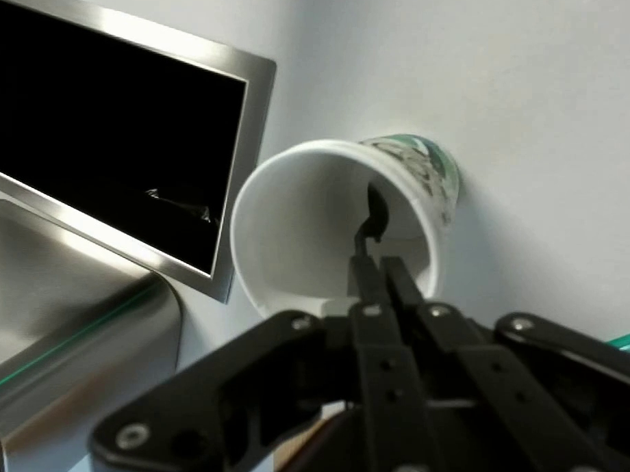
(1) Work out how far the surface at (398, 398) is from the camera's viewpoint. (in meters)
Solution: 0.090 m
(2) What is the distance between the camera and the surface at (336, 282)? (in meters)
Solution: 0.267 m
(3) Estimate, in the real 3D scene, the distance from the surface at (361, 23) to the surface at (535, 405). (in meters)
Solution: 0.248 m
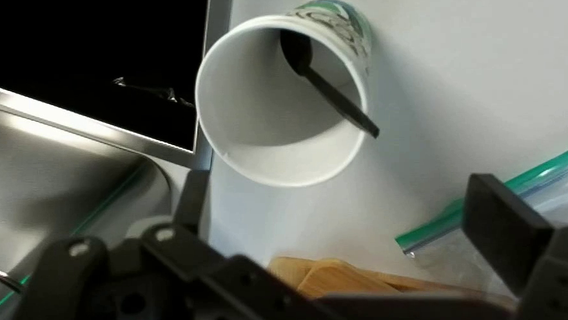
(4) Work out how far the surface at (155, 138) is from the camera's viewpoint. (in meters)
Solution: 0.427 m
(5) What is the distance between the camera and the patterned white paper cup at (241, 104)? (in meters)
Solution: 0.274 m
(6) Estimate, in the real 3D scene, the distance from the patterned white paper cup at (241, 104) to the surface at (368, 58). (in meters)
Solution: 0.079 m
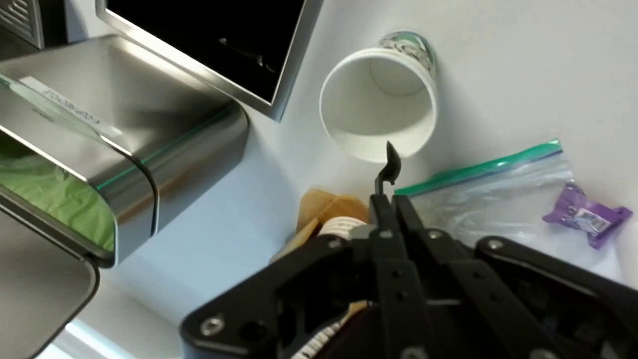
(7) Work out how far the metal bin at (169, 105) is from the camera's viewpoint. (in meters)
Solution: 0.424 m
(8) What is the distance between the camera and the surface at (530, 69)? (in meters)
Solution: 0.328 m
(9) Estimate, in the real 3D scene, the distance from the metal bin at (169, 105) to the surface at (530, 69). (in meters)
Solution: 0.375 m
